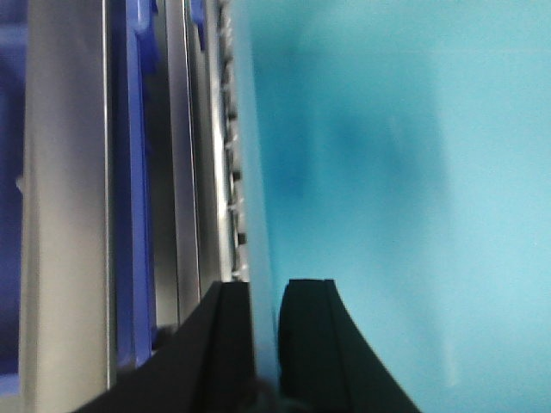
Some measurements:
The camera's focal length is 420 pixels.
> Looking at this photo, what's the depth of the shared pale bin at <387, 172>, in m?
0.206 metres
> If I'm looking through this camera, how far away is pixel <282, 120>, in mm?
219 millimetres
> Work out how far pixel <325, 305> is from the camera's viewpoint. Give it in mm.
96 millimetres
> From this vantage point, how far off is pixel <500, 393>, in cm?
19.0 centimetres
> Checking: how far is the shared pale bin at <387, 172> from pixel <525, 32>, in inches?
3.6 inches
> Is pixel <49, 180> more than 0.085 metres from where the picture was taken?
Yes
